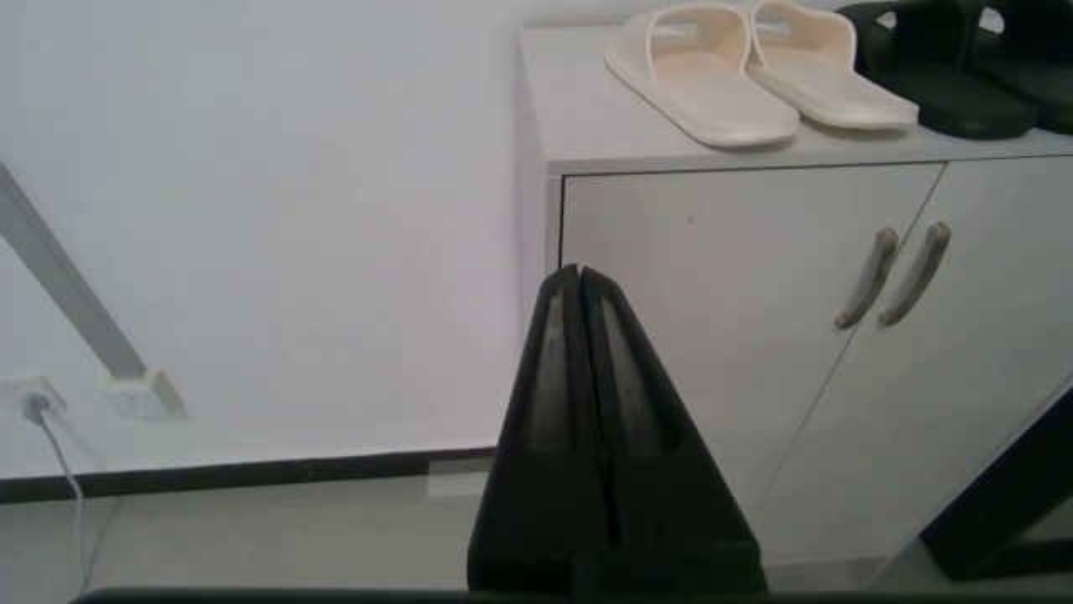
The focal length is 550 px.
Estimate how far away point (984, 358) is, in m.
0.441
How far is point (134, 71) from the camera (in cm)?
47.8
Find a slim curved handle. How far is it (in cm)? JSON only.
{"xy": [936, 242], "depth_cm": 34.1}
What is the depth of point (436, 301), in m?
0.667
